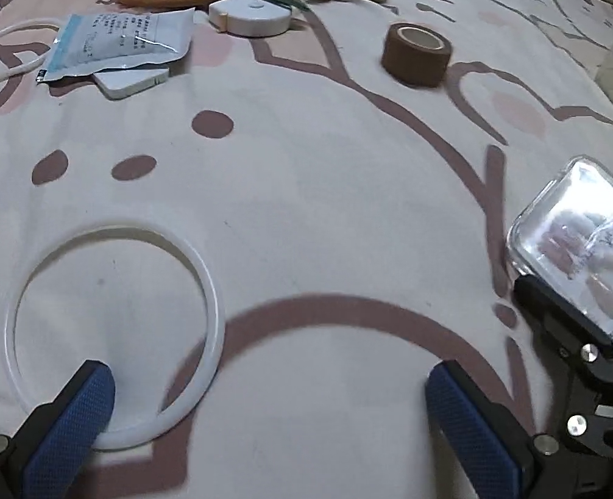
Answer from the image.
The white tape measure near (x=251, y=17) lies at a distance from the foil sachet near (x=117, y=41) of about 8.8 cm.
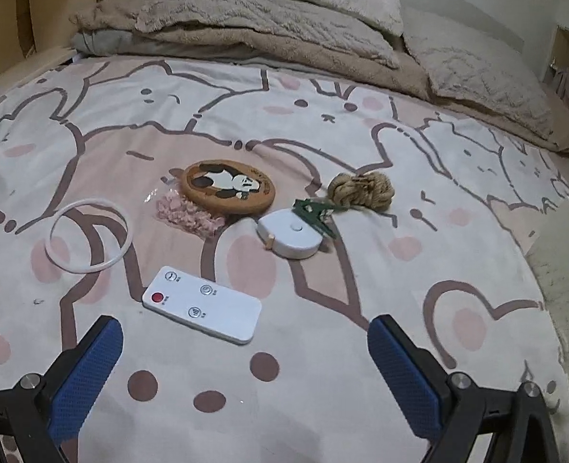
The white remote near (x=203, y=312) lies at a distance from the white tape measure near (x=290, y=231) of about 10.4 cm.
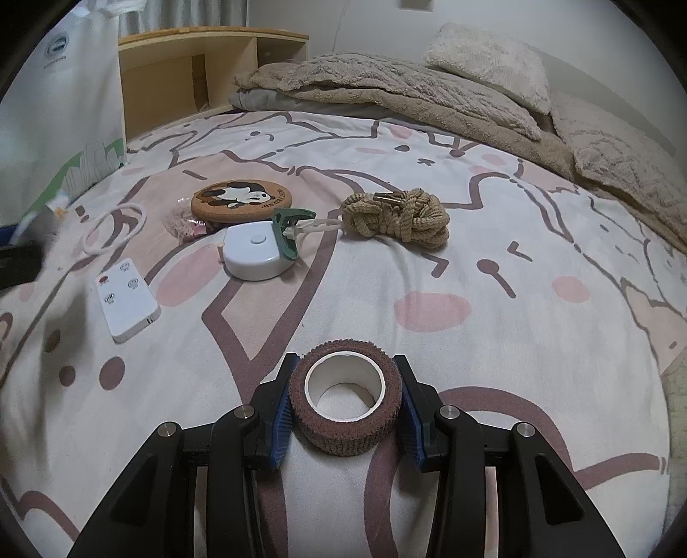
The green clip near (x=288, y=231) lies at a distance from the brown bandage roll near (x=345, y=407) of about 10.6 cm.
